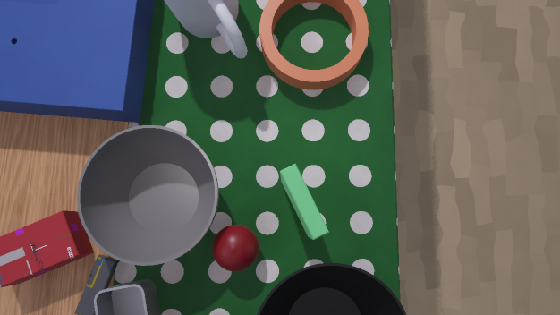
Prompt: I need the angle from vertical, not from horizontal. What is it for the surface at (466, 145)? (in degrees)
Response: About 90 deg

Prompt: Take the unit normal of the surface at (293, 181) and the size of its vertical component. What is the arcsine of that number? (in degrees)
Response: About 90 deg

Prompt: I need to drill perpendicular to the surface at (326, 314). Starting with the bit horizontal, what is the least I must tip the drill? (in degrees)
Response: About 90 deg

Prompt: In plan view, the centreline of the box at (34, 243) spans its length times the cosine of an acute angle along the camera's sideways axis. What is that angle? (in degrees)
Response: About 23 deg

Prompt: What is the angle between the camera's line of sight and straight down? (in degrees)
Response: About 9 deg

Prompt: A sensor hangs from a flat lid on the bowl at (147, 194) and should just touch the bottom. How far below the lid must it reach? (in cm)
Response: About 4.7 cm

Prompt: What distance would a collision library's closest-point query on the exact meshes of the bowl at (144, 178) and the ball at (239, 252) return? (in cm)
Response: About 0.9 cm

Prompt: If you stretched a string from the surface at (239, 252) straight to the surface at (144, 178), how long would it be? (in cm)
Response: About 11.6 cm

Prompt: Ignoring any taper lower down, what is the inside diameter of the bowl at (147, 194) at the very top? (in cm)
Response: About 10.8 cm

